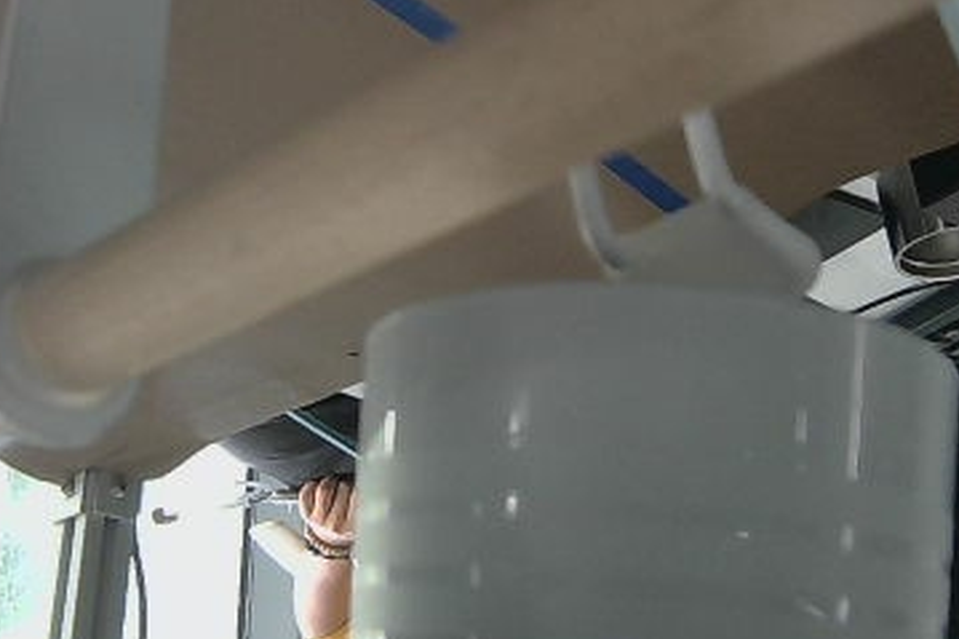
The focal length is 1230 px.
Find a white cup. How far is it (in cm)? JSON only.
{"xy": [658, 509], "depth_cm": 10.8}
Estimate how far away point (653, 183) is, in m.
0.429
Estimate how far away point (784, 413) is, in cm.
11.2
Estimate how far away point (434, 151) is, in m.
0.091
